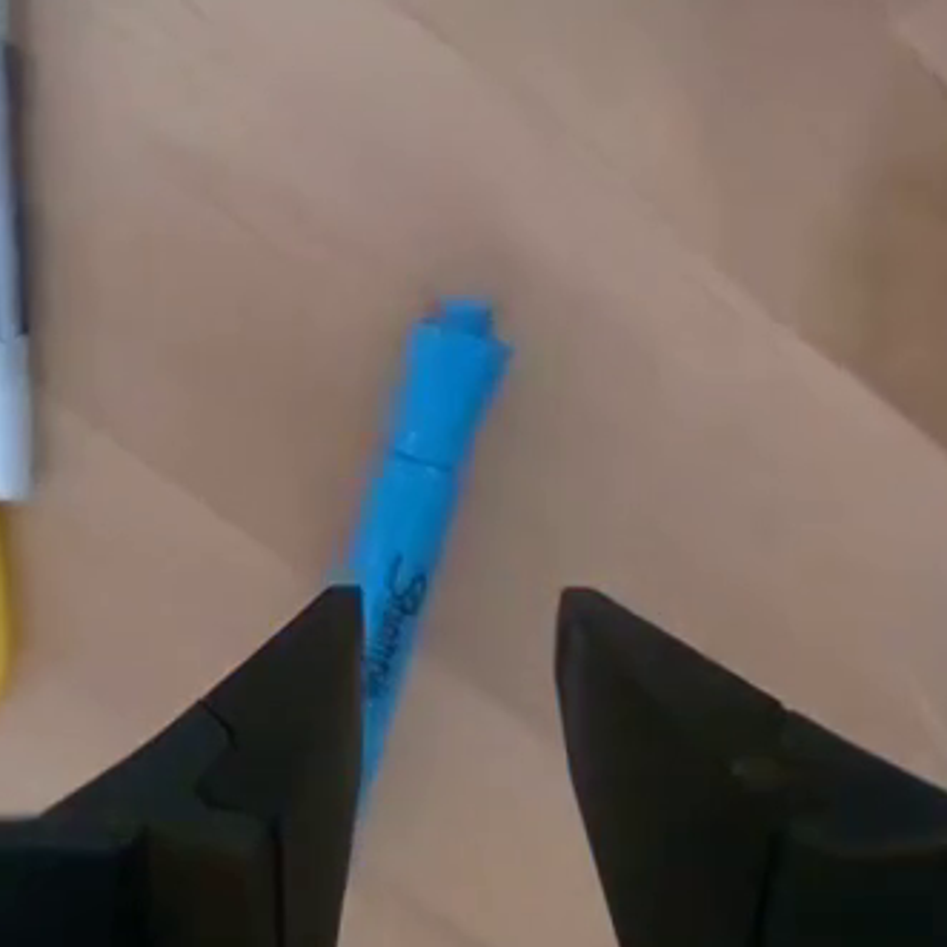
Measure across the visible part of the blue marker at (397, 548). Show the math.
Physical size: about 1.6 cm
Edges: (355, 535), (440, 562)
Apparent size = sqrt((440 - 355)^2 + (562 - 535)^2) = 89 px
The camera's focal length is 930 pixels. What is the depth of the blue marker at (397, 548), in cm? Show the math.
Distance = focal length * physical size / apparent size = 930 * 1.6 / 89 = 16.7 cm
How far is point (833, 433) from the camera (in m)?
0.17
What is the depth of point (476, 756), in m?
0.19
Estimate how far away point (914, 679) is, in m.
0.19
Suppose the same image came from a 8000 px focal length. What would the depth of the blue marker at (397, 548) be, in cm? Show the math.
Distance = focal length * physical size / apparent size = 8000 * 1.6 / 89 = 143.8 cm
